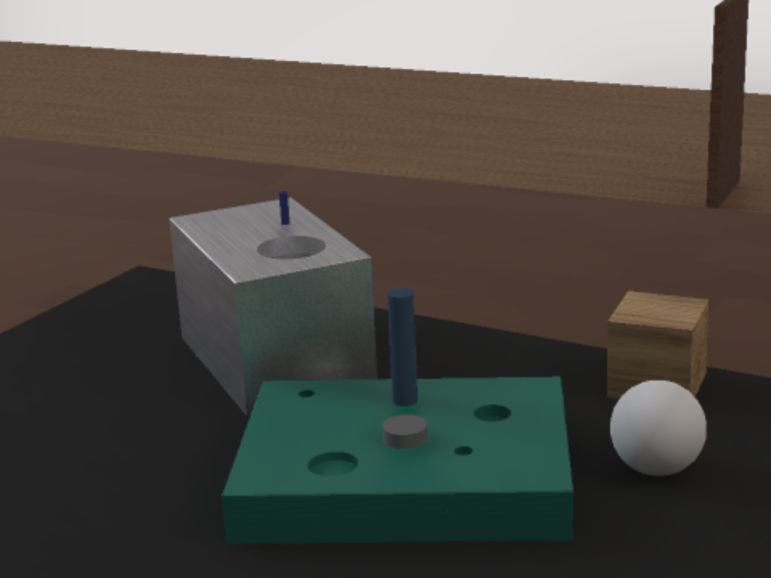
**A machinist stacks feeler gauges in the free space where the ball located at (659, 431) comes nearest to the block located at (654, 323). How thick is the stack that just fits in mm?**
41

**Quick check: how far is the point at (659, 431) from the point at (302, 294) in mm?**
180

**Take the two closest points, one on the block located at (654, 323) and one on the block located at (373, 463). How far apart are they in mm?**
31

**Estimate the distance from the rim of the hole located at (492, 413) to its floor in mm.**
5

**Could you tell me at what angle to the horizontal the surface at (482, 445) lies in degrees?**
0

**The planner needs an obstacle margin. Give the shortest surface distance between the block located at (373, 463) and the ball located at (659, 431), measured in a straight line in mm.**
19

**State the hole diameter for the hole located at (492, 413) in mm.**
16

